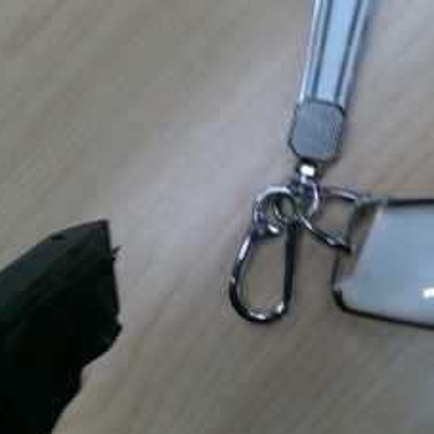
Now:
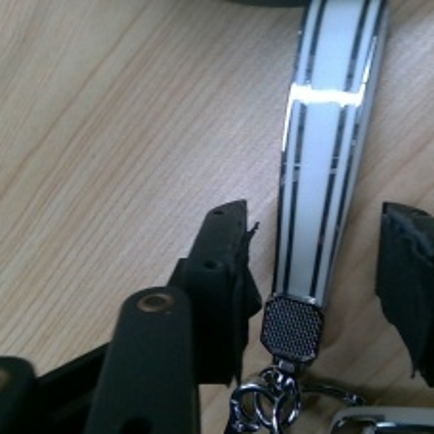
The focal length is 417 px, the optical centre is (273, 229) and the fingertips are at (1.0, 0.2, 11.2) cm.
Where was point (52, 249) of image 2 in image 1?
[82, 84]
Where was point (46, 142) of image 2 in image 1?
out of view
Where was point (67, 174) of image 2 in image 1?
[106, 12]
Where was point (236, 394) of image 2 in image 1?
[262, 200]
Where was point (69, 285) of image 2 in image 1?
[100, 116]
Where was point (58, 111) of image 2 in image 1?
out of view
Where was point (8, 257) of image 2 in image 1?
[34, 93]
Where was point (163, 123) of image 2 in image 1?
out of view
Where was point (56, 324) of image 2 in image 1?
[79, 157]
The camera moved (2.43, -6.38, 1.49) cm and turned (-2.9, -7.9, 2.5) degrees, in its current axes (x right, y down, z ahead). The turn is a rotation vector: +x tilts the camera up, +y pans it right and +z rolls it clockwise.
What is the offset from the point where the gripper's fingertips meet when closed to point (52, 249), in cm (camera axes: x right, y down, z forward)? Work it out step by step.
Same point in image 1: (82, 84)
Lens distortion: small
Without the rotation = (82, 84) rotated by (2.9, 7.9, -2.5) degrees = (139, 75)
Shift in y = 75 - 249 = -174 px
Pixels from centre = 75 - 229 = -154 px
Depth = (focal length * move down - pixels from centre * move ahead) / shift = (417 * (-6.38) - (-154) * 1.49) / (-174) = (-2660.46 - (-229.46)) / (-174) = -2431 / (-174) = 14.0 cm
Right of the camera = (x - centre x) * depth / focal length = (52 - 273) * 14.0 / 417 = -7.4 cm
Down from the camera = (y - centre y) * depth / focal length = (249 - 229) * 14.0 / 417 = 0.7 cm
Offset = (right, down, depth) - fingertips = (-7.4, 0.7, 14.0) - (1.0, 0.2, 11.2) = (-8.4, 0.5, 2.8) cm
Would closing now pinch that exact spot? no
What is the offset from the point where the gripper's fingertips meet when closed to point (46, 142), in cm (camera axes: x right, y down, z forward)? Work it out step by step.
Same point in image 1: out of view, so can't triangulate
Depth by eye: about 13.4 cm
Right of the camera = (x - centre x) * depth / focal length = (46 - 273) * 13.4 / 417 = -7.3 cm
Down from the camera = (y - centre y) * depth / focal length = (142 - 229) * 13.4 / 417 = -2.8 cm
Offset = (right, down, depth) - fingertips = (-7.3, -2.8, 13.4) - (1.0, 0.2, 11.2) = (-8.3, -3.0, 2.2) cm
Would closing now pinch that exact spot? no
